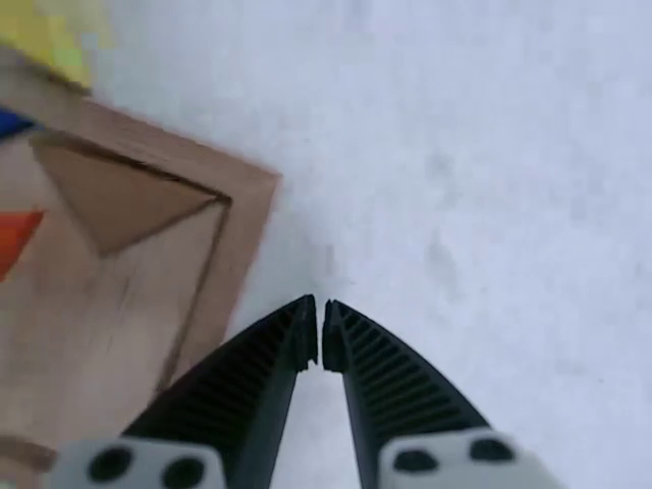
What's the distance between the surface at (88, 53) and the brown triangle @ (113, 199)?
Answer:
The distance is about 38 millimeters.
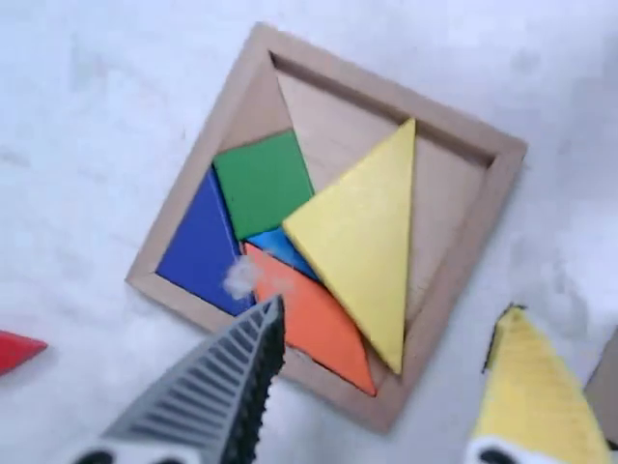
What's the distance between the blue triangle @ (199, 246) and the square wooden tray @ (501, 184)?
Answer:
The distance is about 113 millimeters.
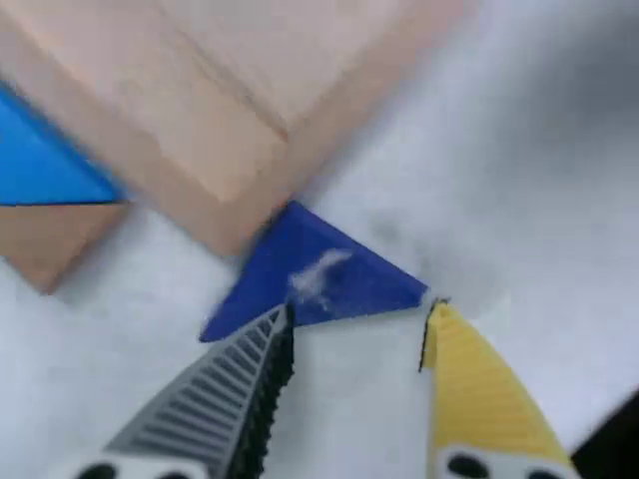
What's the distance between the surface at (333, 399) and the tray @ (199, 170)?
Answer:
The distance is about 84 millimeters.
